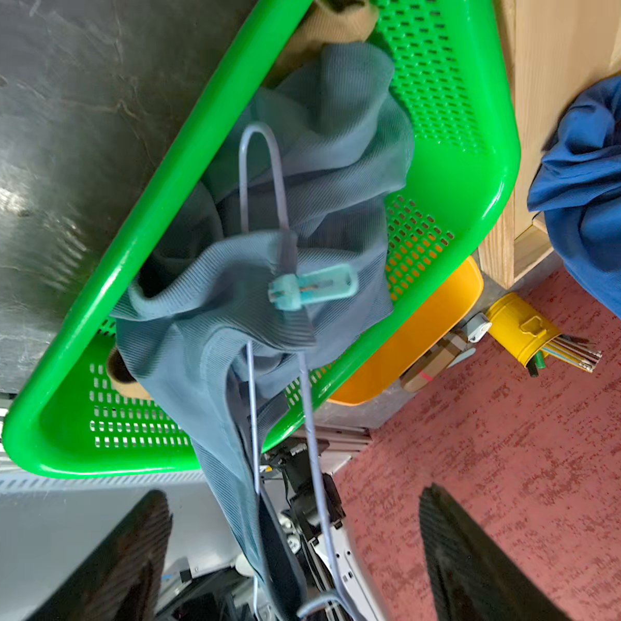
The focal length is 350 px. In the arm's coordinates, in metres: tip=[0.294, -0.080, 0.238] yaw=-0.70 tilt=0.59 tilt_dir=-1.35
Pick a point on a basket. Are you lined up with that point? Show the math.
Basket: at (73, 432)
Spot straight below the gripper: (134, 158)
Offset right in the image ≈ -0.104 m
Offset up in the image ≈ -0.142 m
Image right, in the arm's axes = (cos(yaw), sin(yaw)) = (cos(-0.70), sin(-0.70)) = (0.765, -0.644)
Image up, in the arm's axes = (-sin(yaw), cos(yaw)) = (0.644, 0.765)
Move = offset right * image right + offset up * image up = -0.104 * (0.765, -0.644) + (-0.142) * (0.644, 0.765) = (-0.171, -0.042) m
Goal = tip + move = (0.294, -0.080) + (-0.171, -0.042) = (0.123, -0.122) m
Length of the move = sqrt((-0.171)^2 + (-0.042)^2) = 0.176 m
Lined up (within 0.02 m)? 0.176 >= 0.02, so no
